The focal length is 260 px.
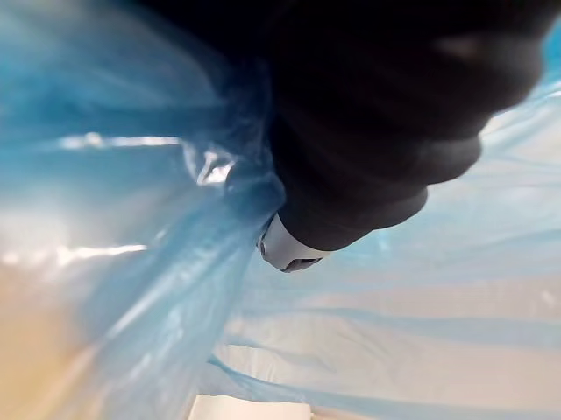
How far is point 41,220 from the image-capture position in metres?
0.08

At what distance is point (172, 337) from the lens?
0.12m

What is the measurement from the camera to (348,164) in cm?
6.5

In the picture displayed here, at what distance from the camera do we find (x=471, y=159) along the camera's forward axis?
62 millimetres

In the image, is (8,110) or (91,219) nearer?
(8,110)

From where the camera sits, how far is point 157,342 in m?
0.12

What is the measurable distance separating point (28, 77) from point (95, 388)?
0.345 feet

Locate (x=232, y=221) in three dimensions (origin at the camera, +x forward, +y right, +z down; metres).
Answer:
(0.111, -0.023, 0.001)

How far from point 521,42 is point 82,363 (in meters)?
0.14

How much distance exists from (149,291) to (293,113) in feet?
0.29

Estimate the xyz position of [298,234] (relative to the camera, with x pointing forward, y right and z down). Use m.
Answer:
(0.095, 0.004, 0.005)

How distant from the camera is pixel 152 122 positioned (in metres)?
0.09

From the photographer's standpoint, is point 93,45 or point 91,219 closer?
point 93,45

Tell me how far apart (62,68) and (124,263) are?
2.53 inches

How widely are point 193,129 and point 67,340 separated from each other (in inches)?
3.29

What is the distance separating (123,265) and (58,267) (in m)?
0.02

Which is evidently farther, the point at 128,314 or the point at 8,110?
the point at 128,314

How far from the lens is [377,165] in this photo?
0.06 meters

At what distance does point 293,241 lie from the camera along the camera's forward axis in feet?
0.33

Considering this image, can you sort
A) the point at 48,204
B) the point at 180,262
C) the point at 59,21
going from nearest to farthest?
the point at 59,21 → the point at 48,204 → the point at 180,262

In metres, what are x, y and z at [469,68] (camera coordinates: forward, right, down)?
(0.042, 0.029, -0.024)

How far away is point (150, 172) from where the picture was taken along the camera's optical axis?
9.4cm

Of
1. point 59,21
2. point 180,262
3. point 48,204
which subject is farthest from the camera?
point 180,262
